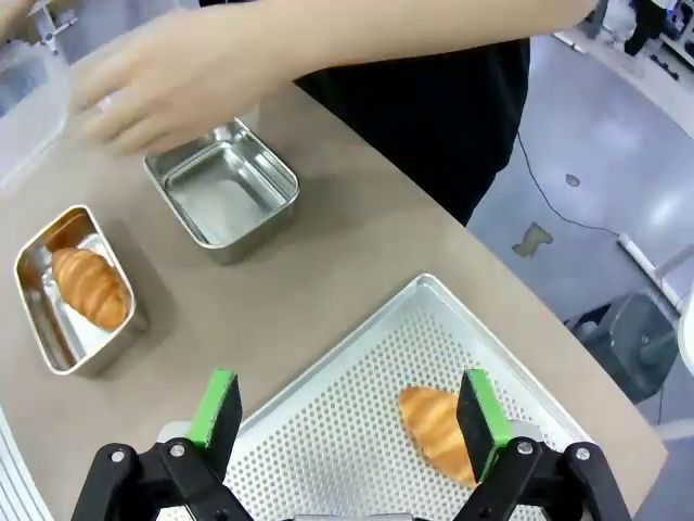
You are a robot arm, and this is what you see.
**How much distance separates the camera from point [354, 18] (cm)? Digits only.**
21.5

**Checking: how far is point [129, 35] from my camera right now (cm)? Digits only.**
64.9

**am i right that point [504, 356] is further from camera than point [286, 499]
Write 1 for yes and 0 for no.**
1

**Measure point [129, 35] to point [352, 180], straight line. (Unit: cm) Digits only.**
64.1

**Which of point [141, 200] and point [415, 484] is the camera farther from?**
point [141, 200]

